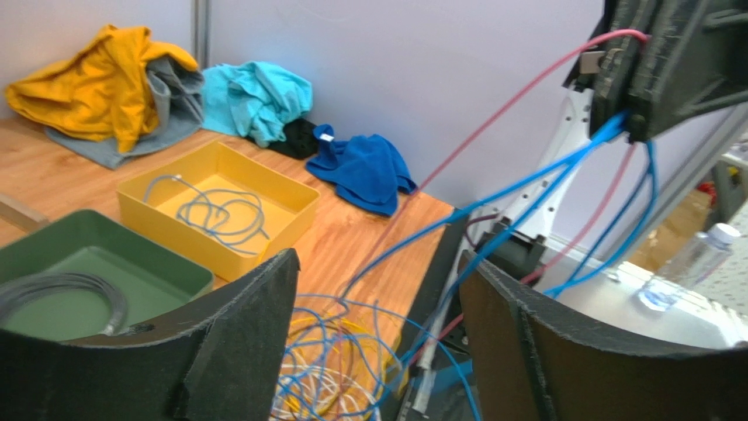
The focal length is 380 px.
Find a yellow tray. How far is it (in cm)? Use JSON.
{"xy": [214, 167], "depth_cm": 62.3}
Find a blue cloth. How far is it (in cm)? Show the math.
Location: (255, 94)
Opposite edges: (257, 62), (257, 144)
Span in the image = 144 - 62 = 82 px
Real span: about 16.0 cm
Depth = focal length * real span / span in the image = 380 * 16.0 / 82 = 74.1 cm
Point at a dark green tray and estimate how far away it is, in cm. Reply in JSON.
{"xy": [84, 243], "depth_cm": 44.5}
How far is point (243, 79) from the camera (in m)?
0.737
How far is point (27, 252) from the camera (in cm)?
38.7
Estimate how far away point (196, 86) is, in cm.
68.5
